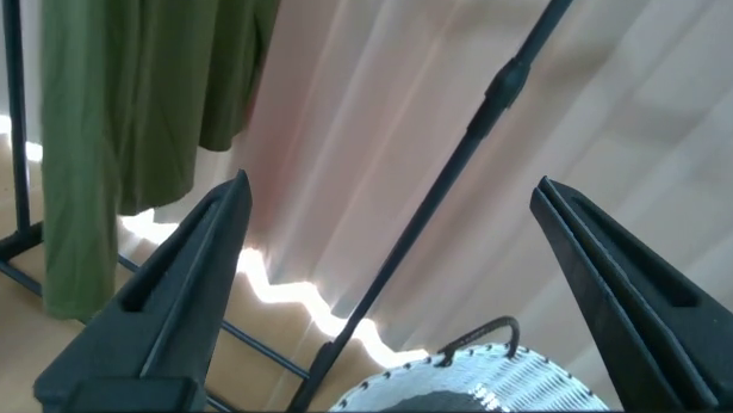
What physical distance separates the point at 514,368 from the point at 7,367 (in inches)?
32.20

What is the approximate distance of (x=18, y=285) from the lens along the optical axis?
0.722 metres

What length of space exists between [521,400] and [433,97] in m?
0.546

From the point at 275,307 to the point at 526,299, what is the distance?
629mm

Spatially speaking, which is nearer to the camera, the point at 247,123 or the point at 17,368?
the point at 17,368

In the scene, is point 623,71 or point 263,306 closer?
point 623,71

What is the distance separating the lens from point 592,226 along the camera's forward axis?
159 mm

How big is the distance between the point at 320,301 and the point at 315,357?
16.7 centimetres

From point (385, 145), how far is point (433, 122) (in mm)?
111

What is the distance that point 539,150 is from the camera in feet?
2.531

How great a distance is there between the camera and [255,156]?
897 millimetres

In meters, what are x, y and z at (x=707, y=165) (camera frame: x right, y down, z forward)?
(0.651, -0.079, 0.727)

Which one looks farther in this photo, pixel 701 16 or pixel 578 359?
pixel 578 359

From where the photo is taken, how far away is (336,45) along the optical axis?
2.370 feet

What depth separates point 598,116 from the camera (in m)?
0.715

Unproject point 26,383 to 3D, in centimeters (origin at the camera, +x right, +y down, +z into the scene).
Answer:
(-56.2, 29.3, 62.8)

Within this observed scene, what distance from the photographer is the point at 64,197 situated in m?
0.461

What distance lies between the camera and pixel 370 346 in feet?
3.139

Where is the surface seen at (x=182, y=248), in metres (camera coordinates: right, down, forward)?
(-0.068, 0.016, 0.143)

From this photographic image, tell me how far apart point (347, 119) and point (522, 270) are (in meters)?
0.561

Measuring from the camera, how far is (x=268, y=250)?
1.021 m
